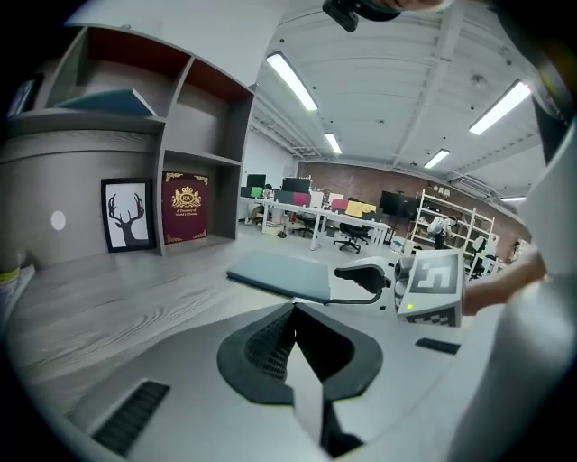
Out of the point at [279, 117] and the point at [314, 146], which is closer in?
The point at [279, 117]
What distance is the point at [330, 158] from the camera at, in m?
4.52 m
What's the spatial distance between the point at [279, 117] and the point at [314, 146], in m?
1.72 m
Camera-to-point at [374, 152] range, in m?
3.43 m
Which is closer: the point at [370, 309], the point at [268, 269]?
The point at [370, 309]
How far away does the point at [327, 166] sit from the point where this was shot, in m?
4.64 m
